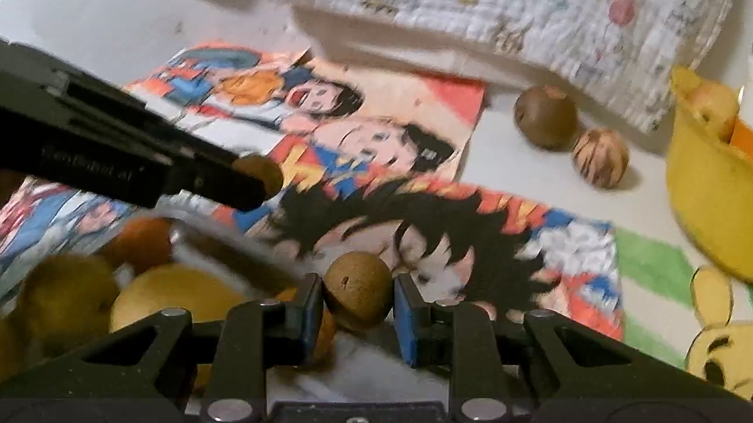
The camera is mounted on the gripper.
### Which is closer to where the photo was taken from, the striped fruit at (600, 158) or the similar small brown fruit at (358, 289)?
It's the similar small brown fruit.

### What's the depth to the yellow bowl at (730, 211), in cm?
Close to 21.0 cm.

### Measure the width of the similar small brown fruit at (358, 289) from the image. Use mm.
That'd be about 21 mm.

